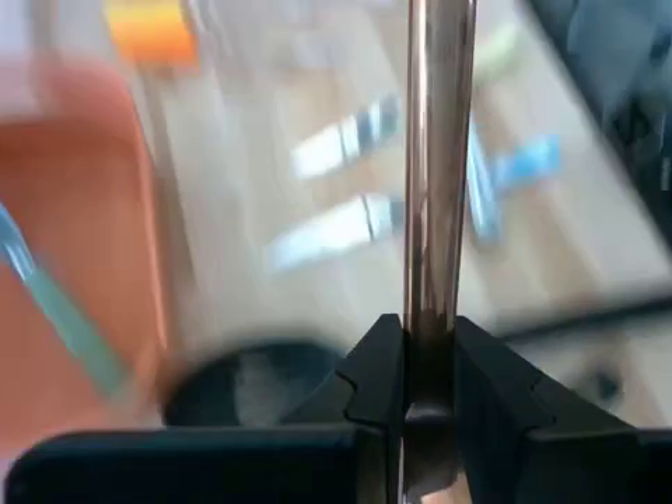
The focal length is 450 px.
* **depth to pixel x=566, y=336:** 0.284 m.
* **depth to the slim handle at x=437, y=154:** 0.086 m.
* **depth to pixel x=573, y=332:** 0.285 m.
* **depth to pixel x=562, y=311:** 0.291 m.
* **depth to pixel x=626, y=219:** 0.317 m.
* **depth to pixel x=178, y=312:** 0.296 m.
